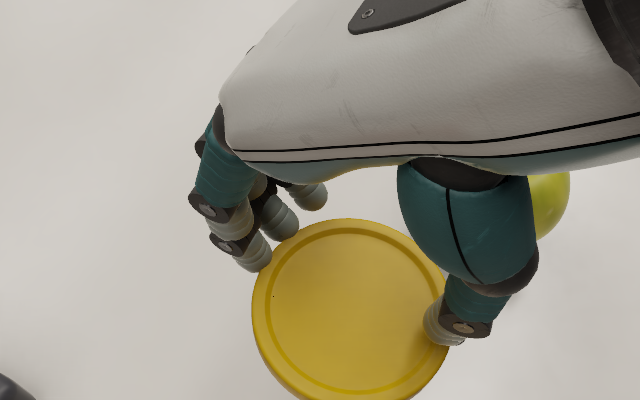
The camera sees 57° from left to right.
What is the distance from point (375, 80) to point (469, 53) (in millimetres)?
21

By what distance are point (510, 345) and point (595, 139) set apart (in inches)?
10.73

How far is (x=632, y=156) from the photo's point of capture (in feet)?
0.353

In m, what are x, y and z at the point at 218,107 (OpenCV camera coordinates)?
(-0.026, -0.024, 0.151)

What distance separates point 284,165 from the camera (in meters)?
0.141

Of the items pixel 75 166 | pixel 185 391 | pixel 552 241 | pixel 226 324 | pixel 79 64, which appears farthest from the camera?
pixel 79 64

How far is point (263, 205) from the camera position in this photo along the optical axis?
0.224m

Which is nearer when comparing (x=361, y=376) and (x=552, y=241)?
(x=361, y=376)

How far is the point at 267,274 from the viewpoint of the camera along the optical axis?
0.730 feet

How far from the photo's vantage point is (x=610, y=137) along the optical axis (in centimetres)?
9.8

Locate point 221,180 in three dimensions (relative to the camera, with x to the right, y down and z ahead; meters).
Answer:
(-0.028, -0.006, 0.168)

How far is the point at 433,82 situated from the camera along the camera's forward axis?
10.7 cm

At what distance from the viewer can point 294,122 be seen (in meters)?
0.129

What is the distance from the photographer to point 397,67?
0.369 feet

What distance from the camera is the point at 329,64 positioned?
0.124 m

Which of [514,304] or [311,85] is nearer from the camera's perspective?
[311,85]

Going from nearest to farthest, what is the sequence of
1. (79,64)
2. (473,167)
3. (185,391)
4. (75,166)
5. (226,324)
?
1. (473,167)
2. (185,391)
3. (226,324)
4. (75,166)
5. (79,64)

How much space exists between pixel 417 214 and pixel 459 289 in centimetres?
5.0

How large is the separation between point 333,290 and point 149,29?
38.4 centimetres

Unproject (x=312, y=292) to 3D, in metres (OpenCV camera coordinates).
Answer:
(-0.003, 0.035, 0.222)

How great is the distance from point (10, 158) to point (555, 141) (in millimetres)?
429

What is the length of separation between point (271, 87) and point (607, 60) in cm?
7.0

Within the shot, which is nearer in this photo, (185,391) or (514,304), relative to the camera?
(185,391)
